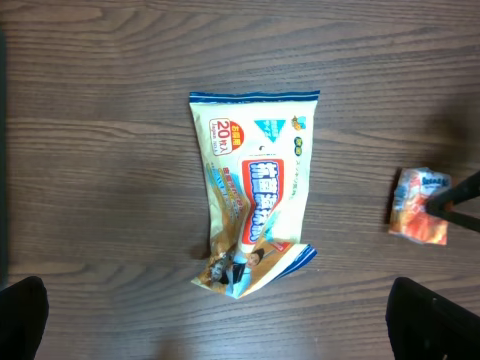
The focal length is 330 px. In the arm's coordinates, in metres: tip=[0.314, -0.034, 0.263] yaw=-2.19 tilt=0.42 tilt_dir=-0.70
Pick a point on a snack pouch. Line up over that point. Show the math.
Snack pouch: pixel (415, 225)
Where the gripper would land: (201, 202)
Gap right in the picture: about 0.230 m
Gap up in the picture: about -0.021 m
Picture right, in the arm's axes = (cos(yaw), sin(yaw)) = (cos(-2.19), sin(-2.19)) = (-0.580, -0.814)
Picture up, in the arm's axes = (-sin(yaw), cos(yaw)) = (0.814, -0.580)
Move = gap right * picture right + gap up * picture up = 0.230 * (-0.580, -0.814) + (-0.021) * (0.814, -0.580) = (-0.150, -0.175) m
Target = tip + move = (0.314, -0.034) + (-0.150, -0.175) = (0.164, -0.209) m
Length of the move = sqrt((-0.150)^2 + (-0.175)^2) = 0.230 m
Lined up before the move (within 0.02 m)? 0.230 >= 0.02, so no
